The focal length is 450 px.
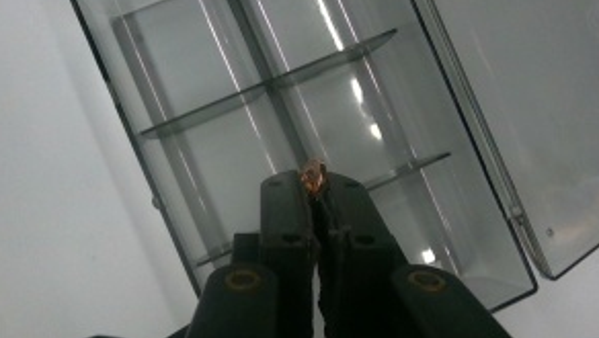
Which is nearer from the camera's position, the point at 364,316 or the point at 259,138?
the point at 364,316

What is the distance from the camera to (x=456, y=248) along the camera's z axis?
21.8 centimetres

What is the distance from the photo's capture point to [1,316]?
185 mm

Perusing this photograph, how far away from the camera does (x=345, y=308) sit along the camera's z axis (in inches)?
3.15

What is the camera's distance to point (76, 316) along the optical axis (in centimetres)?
19.1

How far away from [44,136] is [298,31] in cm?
12.7

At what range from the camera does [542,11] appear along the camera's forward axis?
23.9 cm

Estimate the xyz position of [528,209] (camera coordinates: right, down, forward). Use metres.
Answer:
(0.113, 0.021, 0.230)

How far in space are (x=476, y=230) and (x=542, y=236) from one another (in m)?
0.05

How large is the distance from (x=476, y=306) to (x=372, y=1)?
178mm

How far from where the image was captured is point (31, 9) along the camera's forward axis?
0.20 m

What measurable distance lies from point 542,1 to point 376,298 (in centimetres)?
22.1

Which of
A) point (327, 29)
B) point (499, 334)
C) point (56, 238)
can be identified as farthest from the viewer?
point (327, 29)

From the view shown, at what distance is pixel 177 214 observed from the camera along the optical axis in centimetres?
20.0

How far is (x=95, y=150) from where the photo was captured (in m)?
0.20

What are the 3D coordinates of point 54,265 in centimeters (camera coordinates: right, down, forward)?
(-11.1, 4.4, 19.1)

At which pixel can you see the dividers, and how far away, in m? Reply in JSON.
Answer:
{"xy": [271, 85], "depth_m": 0.194}

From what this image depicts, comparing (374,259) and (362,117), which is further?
(362,117)
